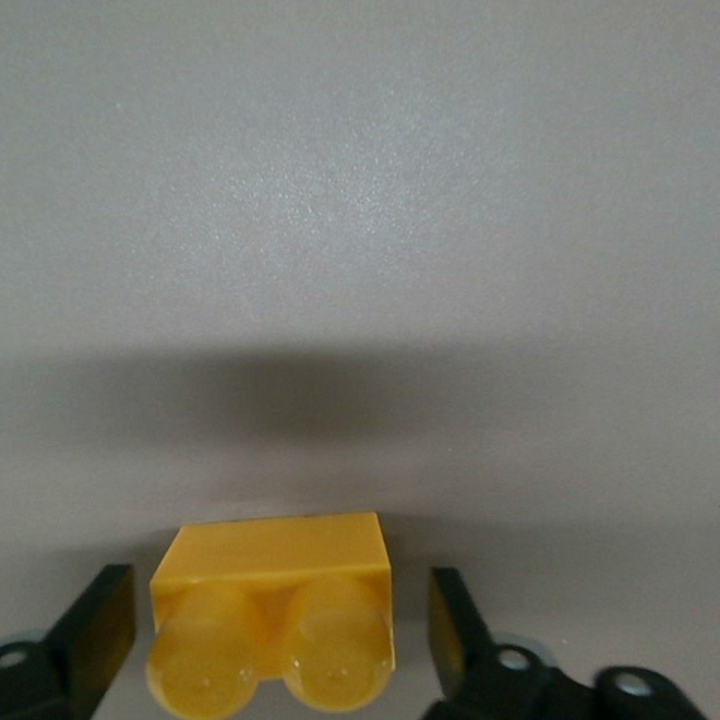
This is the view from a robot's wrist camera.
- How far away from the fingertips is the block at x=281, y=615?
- 1.4 cm.
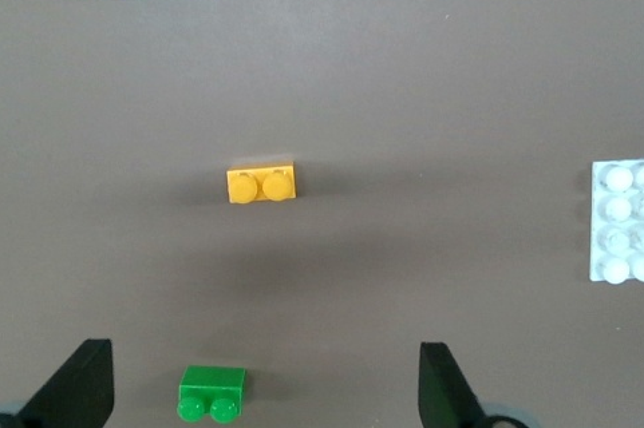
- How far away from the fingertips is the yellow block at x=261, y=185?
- 32.5 cm.
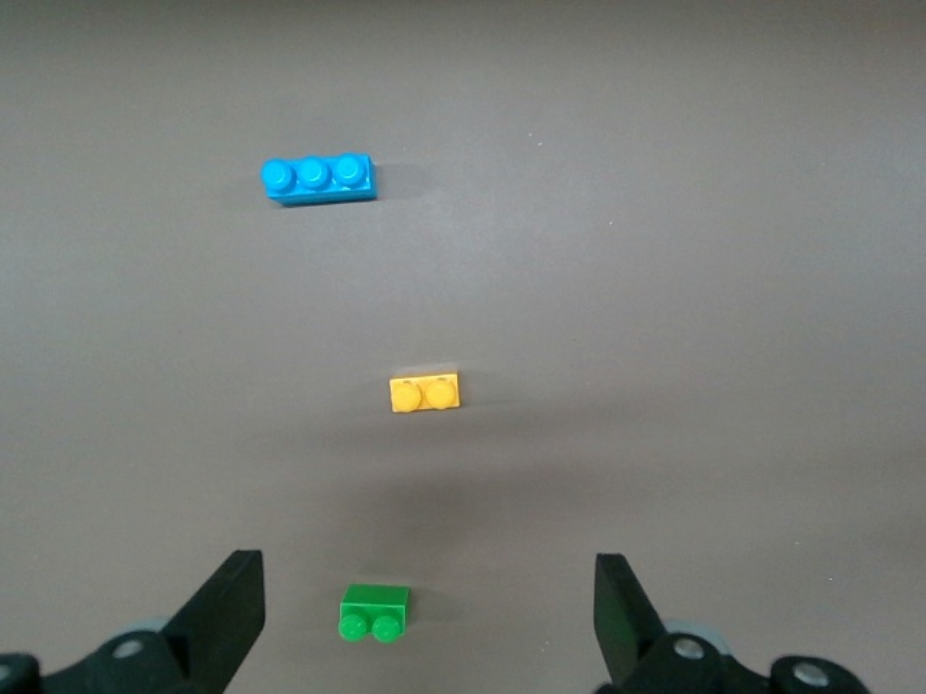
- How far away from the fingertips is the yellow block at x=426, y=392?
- 35.1 cm.
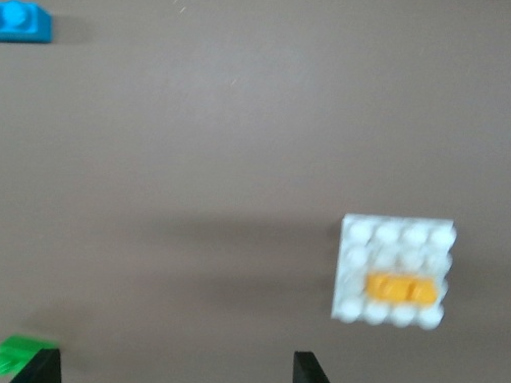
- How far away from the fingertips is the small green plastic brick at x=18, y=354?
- 42.7 cm.
